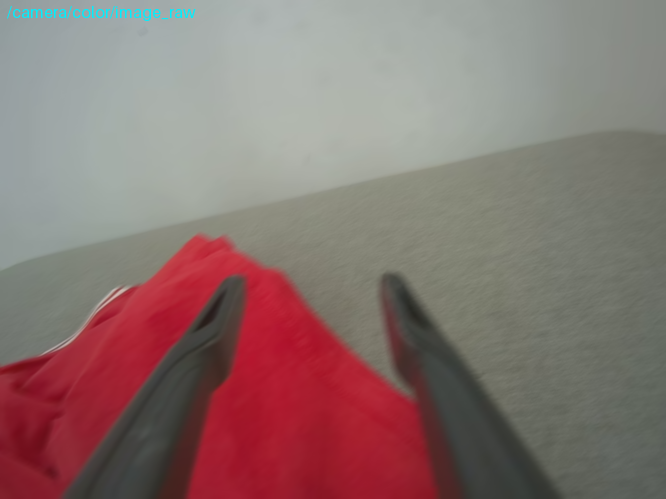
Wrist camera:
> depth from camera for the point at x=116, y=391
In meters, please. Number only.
0.166
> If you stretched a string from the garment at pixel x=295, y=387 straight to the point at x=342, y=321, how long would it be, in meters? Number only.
0.056
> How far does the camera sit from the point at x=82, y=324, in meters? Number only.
0.298
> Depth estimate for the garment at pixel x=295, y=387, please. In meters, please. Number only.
0.191
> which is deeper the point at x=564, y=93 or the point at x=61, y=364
point at x=564, y=93
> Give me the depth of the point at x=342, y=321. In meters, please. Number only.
0.231
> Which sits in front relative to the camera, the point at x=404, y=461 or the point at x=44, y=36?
point at x=404, y=461
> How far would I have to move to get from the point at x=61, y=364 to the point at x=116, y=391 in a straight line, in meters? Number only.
0.101
